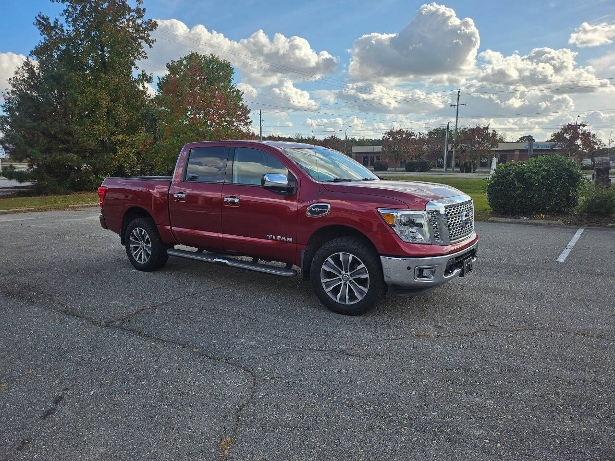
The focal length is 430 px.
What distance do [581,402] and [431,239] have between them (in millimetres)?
1905

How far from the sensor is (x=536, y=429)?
8.83 feet

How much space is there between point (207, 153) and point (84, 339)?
9.61 ft

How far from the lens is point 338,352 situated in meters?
3.81

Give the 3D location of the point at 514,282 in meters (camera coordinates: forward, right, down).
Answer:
(6.06, 2.89, 0.73)

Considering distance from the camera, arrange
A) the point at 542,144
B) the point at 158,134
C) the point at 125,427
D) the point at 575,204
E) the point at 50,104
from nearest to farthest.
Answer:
1. the point at 125,427
2. the point at 575,204
3. the point at 50,104
4. the point at 158,134
5. the point at 542,144

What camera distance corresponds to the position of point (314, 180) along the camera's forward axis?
502 cm

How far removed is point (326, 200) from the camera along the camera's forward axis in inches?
188

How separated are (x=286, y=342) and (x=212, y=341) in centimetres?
69

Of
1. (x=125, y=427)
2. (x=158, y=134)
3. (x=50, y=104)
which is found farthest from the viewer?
(x=158, y=134)

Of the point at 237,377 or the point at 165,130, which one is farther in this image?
the point at 165,130

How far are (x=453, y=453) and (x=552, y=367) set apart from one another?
1557 millimetres

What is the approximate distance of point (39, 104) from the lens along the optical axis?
2238 centimetres

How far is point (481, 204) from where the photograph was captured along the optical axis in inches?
620

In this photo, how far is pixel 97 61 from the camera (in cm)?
2516

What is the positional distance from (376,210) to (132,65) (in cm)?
2676

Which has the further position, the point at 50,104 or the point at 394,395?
the point at 50,104

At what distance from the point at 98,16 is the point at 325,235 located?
85.8 ft

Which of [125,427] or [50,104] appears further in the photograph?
[50,104]

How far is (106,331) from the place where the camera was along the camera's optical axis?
427 centimetres

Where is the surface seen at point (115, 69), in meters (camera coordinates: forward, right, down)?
(25.45, -11.31, -9.48)

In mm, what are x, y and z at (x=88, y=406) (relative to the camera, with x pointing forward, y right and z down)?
(2953, -1493, 1201)

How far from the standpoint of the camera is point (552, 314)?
4.75 metres
